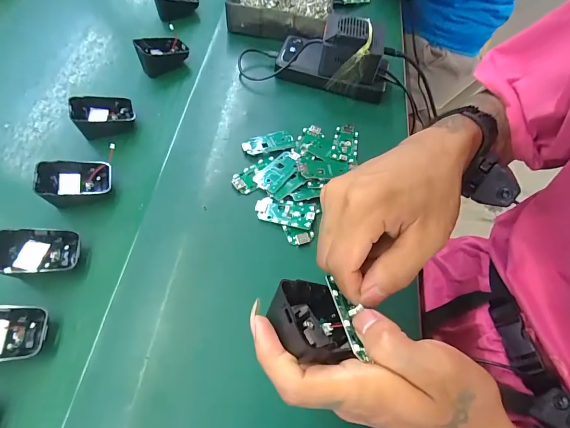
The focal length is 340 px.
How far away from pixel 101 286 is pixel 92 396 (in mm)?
103

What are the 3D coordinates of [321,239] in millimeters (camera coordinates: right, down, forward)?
(24, 17, 225)

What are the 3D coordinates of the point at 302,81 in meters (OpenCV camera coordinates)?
(0.025, -0.185, 0.480)

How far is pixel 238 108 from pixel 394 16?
0.387 m

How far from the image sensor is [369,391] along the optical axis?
172 millimetres

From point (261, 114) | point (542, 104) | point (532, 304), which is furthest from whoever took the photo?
point (261, 114)

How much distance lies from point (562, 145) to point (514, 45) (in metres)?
0.116

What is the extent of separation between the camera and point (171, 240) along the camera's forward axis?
0.351 meters

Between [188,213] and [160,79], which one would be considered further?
[160,79]

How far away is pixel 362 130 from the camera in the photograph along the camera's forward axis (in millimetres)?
452

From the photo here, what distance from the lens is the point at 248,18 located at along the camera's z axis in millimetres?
504

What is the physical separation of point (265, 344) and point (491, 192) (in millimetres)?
221

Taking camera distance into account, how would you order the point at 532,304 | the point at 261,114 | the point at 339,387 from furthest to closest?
1. the point at 261,114
2. the point at 532,304
3. the point at 339,387

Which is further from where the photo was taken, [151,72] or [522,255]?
[151,72]

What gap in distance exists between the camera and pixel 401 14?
63.2 centimetres

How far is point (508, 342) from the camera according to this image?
1.224 ft

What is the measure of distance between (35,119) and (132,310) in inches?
11.94

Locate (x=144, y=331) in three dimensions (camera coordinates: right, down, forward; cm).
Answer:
(-12.9, 10.8, 31.4)

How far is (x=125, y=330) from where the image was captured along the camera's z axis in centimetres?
31.0

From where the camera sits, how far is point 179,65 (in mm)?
495

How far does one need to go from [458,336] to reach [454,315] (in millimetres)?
24

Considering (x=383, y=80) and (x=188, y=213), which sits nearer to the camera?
(x=188, y=213)

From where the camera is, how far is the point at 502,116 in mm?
321
